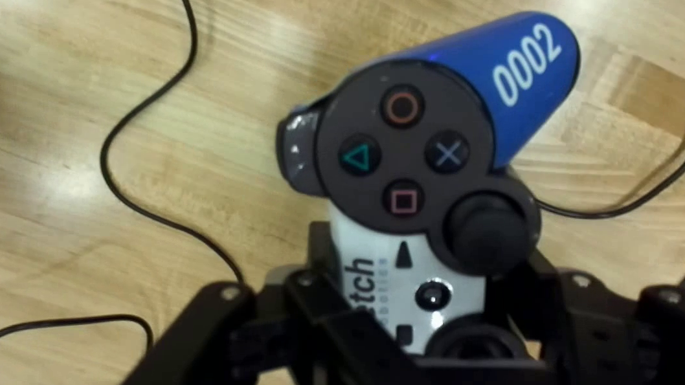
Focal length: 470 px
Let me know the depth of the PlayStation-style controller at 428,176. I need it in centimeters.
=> roughly 12.8 centimeters
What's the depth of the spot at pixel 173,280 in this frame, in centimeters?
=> roughly 28.6 centimeters
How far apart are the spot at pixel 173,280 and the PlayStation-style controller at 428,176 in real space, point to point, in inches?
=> roughly 8.3 inches
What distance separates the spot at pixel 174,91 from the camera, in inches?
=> roughly 9.6 inches
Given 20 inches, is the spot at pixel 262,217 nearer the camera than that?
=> yes
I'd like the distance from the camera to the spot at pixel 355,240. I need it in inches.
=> roughly 5.3 inches
